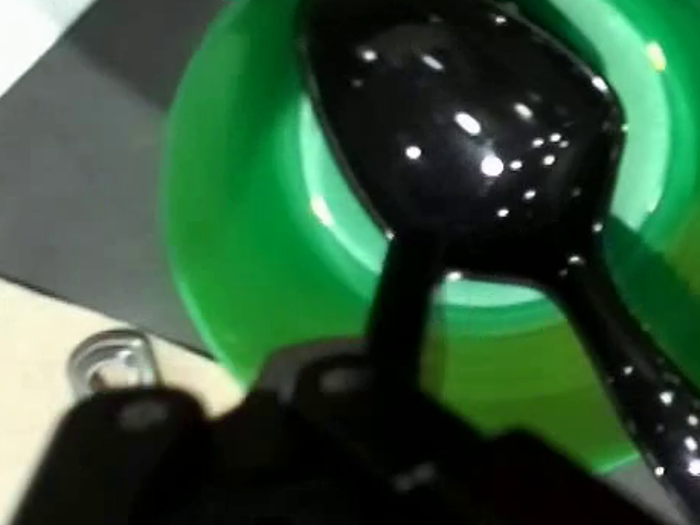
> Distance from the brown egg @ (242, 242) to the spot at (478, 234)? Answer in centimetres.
I can't spot any brown egg.
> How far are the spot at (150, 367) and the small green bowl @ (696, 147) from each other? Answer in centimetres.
13.8 centimetres
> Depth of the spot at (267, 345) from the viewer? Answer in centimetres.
23.3 centimetres
